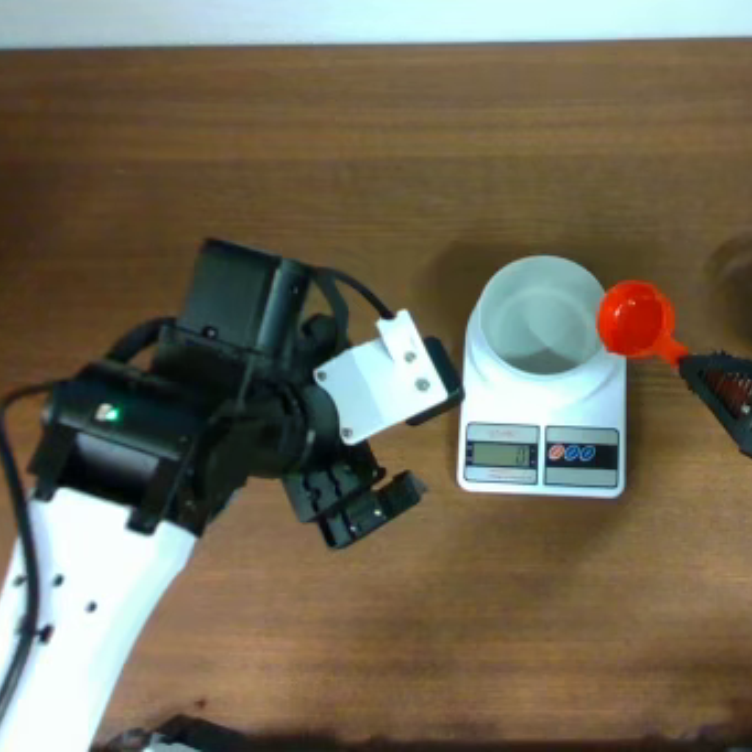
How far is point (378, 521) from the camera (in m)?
0.611
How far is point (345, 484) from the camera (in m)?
0.600
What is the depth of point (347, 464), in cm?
60.1
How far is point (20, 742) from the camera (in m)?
0.405
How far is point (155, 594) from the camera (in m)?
0.458
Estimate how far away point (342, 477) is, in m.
0.602
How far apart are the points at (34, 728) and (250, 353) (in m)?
0.190
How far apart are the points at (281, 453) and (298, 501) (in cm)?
6.8
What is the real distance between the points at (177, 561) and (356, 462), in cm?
15.6
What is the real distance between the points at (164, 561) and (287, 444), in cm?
12.4
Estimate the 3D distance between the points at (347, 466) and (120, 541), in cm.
18.8
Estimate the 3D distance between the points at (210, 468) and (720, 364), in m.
0.403
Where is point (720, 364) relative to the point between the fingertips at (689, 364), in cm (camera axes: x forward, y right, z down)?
-1.8, 1.8, 0.0
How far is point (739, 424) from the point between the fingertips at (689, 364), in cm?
6.3
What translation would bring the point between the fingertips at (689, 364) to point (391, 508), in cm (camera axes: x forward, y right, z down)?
-12.7, -20.8, 8.6
